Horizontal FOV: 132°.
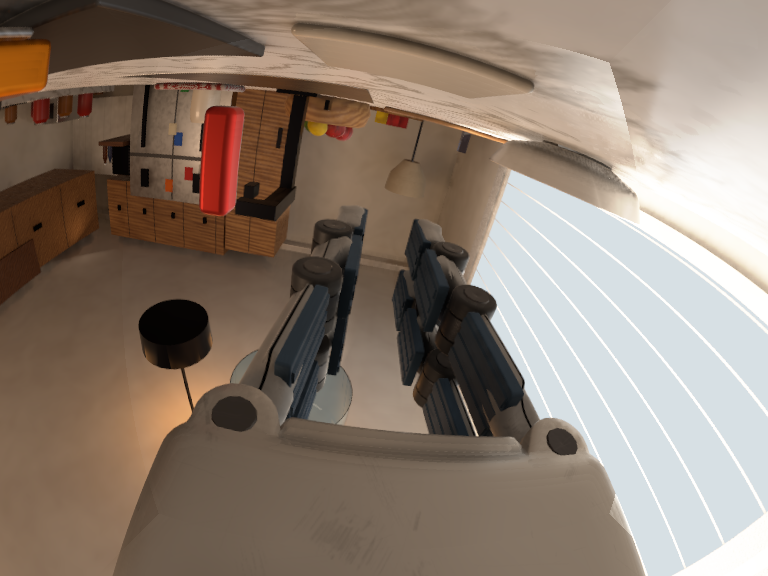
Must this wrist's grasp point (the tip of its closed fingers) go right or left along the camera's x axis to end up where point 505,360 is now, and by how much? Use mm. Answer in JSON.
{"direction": "right", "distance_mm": 31}

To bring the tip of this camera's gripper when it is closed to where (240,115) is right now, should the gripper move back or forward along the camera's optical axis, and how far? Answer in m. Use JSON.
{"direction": "back", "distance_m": 0.024}

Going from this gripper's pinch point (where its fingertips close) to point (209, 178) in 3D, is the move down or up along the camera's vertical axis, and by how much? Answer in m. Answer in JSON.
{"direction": "up", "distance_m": 0.044}

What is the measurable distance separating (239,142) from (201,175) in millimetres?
23

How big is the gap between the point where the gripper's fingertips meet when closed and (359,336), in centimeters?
278.9

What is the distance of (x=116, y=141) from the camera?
2544mm

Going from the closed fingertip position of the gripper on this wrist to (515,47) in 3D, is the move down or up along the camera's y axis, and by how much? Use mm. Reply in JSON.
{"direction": "up", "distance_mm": 87}

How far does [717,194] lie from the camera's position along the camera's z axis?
0.158 metres

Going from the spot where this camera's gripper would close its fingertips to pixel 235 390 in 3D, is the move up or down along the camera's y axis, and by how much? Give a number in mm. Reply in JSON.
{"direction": "down", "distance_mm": 23}

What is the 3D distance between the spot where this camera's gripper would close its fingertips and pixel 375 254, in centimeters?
409.1

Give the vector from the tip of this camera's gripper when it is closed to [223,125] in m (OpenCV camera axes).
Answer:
(-0.067, -0.065, -0.029)

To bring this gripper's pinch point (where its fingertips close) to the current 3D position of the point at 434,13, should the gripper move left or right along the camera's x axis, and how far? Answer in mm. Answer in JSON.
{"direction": "right", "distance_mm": 19}

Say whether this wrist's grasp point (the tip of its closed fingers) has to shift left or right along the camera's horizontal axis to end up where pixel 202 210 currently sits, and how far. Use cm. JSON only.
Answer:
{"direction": "left", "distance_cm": 8.5}

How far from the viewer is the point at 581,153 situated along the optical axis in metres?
0.459

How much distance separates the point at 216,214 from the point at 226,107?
0.164ft

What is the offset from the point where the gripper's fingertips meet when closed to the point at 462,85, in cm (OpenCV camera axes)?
(5.4, -13.0, 4.2)

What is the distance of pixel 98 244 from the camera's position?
3.060 metres

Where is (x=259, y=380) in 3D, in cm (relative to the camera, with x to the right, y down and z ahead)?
(-2.5, 1.9, 6.2)

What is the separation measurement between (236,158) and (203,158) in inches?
0.62

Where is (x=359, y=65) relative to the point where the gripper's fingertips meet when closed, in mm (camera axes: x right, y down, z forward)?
(-17, -157, 57)
